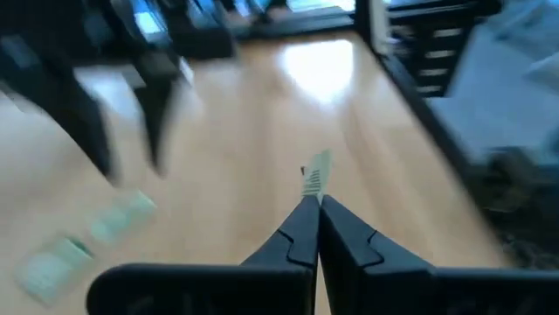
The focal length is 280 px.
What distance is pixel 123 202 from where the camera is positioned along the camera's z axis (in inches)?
12.85

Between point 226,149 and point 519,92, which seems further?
point 519,92

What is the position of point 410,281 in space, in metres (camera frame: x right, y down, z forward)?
(0.019, 0.017, 0.041)

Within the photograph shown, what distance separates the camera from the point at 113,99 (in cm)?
50.4

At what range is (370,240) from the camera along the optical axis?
0.070 metres

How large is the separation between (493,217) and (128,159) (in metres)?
0.423

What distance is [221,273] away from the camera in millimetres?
35

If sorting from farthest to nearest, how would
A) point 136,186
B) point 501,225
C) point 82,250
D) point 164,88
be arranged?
point 136,186, point 82,250, point 501,225, point 164,88

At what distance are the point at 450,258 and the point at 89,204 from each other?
0.383m

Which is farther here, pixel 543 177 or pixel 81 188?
pixel 81 188

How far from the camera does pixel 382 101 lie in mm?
414

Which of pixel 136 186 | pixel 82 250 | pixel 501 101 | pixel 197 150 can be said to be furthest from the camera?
pixel 501 101

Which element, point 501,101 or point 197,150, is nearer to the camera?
point 197,150

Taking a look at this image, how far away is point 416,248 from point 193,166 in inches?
10.38

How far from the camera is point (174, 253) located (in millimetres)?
273

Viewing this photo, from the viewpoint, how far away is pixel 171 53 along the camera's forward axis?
0.630ft

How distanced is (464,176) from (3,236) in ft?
1.666

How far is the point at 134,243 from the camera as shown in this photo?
11.22 inches

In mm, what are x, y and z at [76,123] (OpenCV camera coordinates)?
(-145, -26, 198)

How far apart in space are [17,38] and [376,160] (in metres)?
0.314

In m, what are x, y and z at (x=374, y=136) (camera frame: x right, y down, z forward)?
(0.118, -0.031, 0.361)

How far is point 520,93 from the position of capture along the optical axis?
62.61 inches

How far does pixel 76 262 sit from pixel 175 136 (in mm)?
193
